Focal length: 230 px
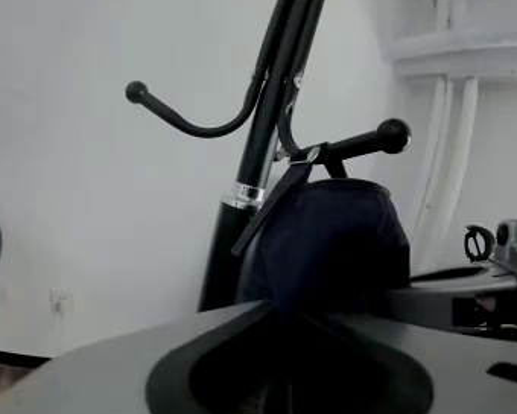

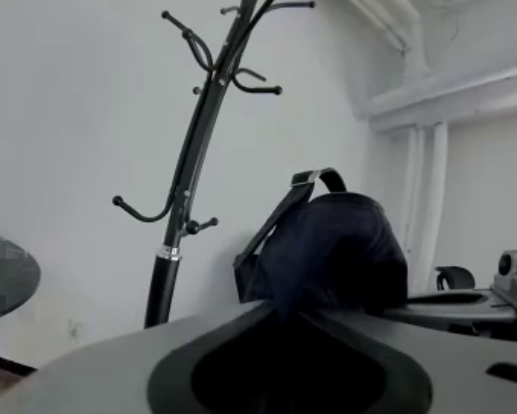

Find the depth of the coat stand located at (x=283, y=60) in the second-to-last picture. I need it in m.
It's about 0.195 m away.
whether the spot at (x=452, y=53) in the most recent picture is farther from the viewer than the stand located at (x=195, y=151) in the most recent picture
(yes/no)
Yes.
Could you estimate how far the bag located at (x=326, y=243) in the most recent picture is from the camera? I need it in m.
It's roughly 0.107 m from the lens.
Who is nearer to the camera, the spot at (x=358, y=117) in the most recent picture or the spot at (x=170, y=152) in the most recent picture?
The spot at (x=170, y=152) in the most recent picture sits closer.
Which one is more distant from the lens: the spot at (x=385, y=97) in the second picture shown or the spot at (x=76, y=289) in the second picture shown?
The spot at (x=385, y=97) in the second picture shown is farther.
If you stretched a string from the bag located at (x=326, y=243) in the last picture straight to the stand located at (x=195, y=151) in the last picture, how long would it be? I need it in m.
I get 0.388 m.
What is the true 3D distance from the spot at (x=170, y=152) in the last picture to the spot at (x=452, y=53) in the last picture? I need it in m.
Roughly 1.941 m.
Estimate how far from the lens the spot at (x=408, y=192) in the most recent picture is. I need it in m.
I'd say 1.306 m.
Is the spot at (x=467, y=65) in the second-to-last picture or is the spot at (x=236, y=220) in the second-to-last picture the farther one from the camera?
The spot at (x=467, y=65) in the second-to-last picture is further.
